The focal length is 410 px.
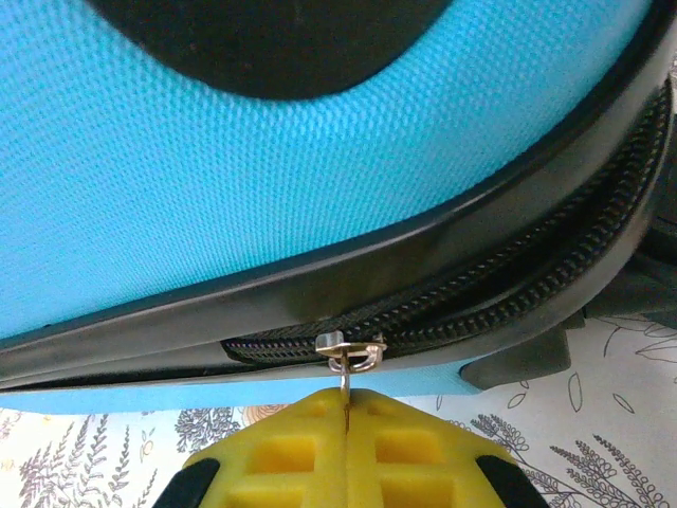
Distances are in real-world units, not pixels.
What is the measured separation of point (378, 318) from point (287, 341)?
0.065ft

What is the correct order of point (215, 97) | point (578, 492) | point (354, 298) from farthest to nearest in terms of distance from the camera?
point (578, 492)
point (354, 298)
point (215, 97)

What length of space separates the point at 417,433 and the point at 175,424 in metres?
0.203

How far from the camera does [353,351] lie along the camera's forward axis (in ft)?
0.249

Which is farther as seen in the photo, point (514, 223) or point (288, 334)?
point (288, 334)

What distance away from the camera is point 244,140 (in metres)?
0.049

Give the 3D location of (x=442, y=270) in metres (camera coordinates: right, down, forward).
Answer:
(0.016, 0.003, 0.065)

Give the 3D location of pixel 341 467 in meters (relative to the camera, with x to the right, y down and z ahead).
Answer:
(0.000, 0.032, 0.061)

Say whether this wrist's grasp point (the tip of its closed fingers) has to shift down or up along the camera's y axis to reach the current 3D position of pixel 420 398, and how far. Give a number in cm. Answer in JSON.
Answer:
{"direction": "down", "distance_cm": 2.3}

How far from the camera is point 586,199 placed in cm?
6.4

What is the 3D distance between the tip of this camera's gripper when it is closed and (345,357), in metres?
0.023

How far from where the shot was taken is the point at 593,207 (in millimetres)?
65

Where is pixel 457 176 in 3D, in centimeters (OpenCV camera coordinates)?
(1.5, -1.0, 5.4)

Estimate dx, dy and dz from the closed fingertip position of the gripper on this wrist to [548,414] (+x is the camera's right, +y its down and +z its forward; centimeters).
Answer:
(7.0, 2.0, 4.8)

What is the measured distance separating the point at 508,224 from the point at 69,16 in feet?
0.189

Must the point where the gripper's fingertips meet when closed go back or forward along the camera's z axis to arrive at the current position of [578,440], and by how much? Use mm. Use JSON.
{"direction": "forward", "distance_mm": 40}

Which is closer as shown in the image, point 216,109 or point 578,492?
point 216,109

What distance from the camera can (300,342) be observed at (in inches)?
3.13

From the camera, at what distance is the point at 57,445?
27.7 cm

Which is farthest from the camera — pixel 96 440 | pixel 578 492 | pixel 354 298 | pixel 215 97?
pixel 96 440

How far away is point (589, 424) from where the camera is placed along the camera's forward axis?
13.4cm

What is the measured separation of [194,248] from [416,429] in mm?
48

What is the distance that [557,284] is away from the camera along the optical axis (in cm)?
6.6

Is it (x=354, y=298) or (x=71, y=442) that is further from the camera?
(x=71, y=442)

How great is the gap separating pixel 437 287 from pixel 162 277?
1.83 inches

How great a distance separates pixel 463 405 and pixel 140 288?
0.129 metres

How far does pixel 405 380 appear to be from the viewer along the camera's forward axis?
0.418ft
